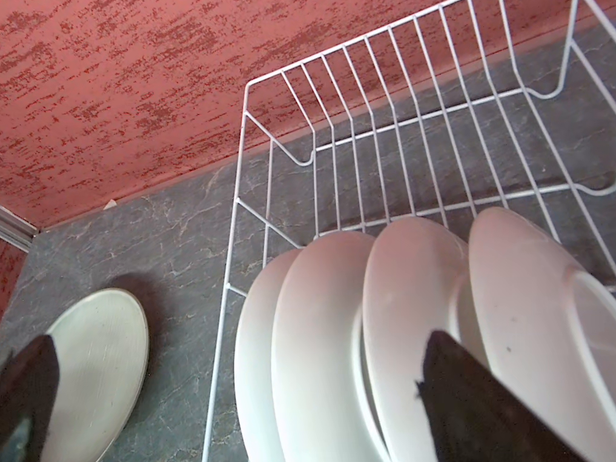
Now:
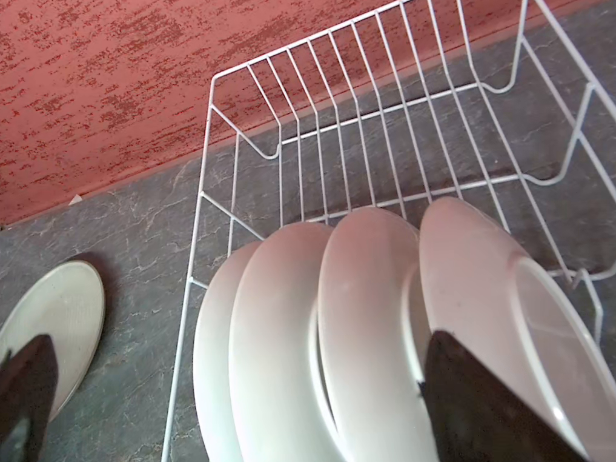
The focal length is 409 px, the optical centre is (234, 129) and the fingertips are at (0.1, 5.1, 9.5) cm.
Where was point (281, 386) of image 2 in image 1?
[324, 394]
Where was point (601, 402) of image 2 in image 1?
out of view
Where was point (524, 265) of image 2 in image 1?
[581, 279]
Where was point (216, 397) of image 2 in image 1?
[258, 403]
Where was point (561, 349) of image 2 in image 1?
out of view
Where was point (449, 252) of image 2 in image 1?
[498, 265]
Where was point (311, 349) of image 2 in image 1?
[355, 359]
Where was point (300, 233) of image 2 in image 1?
[339, 242]
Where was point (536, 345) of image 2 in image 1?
[598, 365]
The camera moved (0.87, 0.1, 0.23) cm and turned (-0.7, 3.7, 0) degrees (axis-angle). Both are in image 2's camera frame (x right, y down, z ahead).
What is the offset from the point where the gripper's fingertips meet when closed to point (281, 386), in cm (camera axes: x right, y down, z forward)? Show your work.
Match in image 1: (324, 394)
Lens distortion: small
Without the rotation = (324, 394) rotated by (0.7, -3.7, 0) degrees = (296, 384)
Shift in x = 296 - 281 = 15 px
Pixels from centre = 296 - 234 = 62 px
Depth = (focal length * move right - pixels from centre * move ahead) / shift = (409 * 0.87 - 62 * 0.23) / 15 = (355.83 - 14.26) / 15 = 341.57 / 15 = 22.8 cm
Right of the camera ≈ 2.6 cm
Down from the camera ≈ 13.4 cm
From the fingertips = (right, down, depth) - fingertips = (2.6, 13.4, 22.8) - (0.1, 5.1, 9.5) = (2.5, 8.3, 13.3) cm
Between the fingers? no
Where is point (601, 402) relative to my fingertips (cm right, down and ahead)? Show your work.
Match in image 1: out of view, so can't triangulate
Depth ≈ 21.9 cm
Right of the camera ≈ 19.7 cm
Down from the camera ≈ 13.7 cm
From the fingertips = (right, down, depth) - fingertips = (19.7, 13.7, 21.9) - (0.1, 5.1, 9.5) = (19.6, 8.6, 12.4) cm
Between the fingers? no
